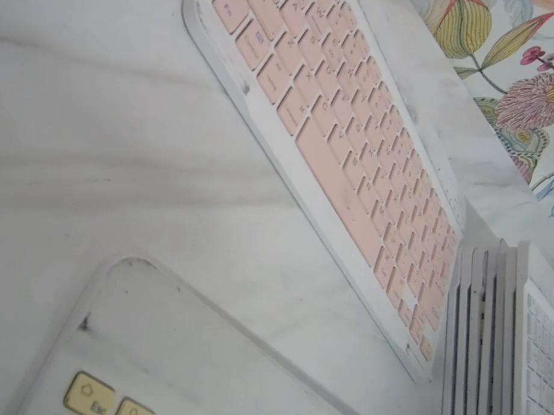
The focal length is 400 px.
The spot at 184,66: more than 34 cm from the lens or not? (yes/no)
no

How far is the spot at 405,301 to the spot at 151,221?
Straight line: 18.0 cm.

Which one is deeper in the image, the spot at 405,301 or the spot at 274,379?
That would be the spot at 405,301.

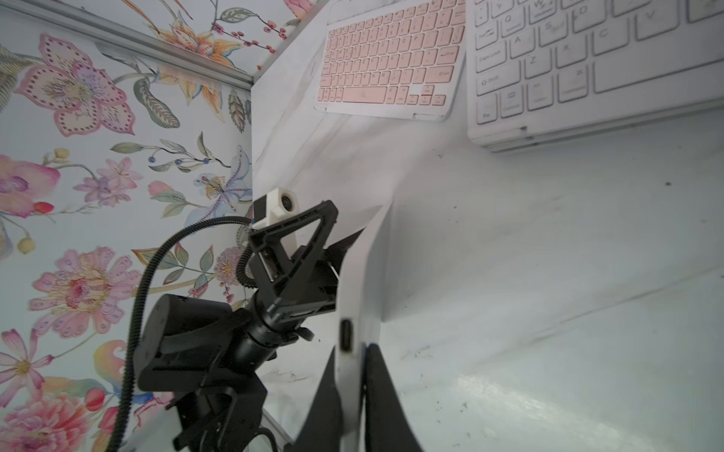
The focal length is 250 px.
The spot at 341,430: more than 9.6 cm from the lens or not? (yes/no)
no

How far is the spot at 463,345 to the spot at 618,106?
Straight line: 20.8 cm.

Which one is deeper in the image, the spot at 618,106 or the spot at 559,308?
That would be the spot at 559,308.

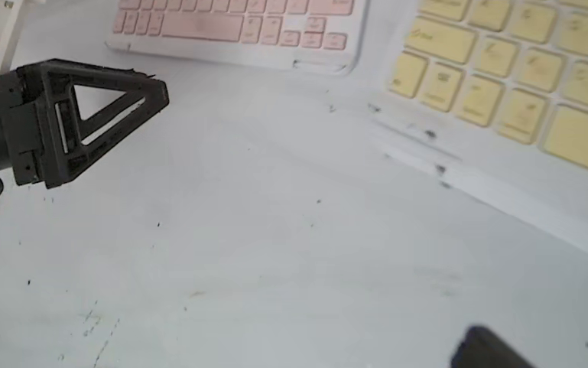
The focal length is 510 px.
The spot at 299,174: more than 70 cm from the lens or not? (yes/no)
no

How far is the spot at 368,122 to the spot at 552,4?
Straight line: 10.6 cm.

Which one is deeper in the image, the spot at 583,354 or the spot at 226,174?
That would be the spot at 226,174.

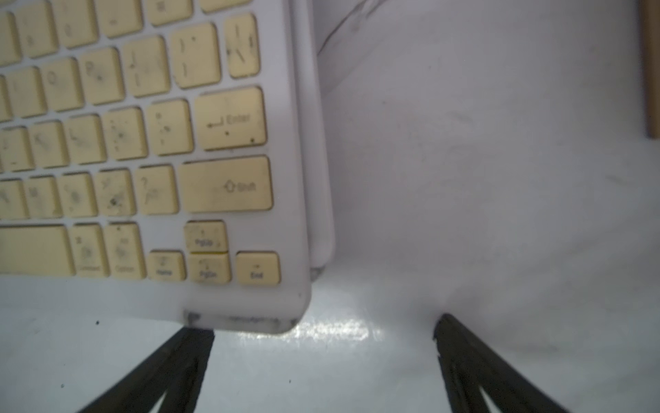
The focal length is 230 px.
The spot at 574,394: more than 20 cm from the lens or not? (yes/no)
no

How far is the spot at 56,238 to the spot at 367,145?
Straight line: 12.2 cm.

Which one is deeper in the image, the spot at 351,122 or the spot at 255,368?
That would be the spot at 255,368.

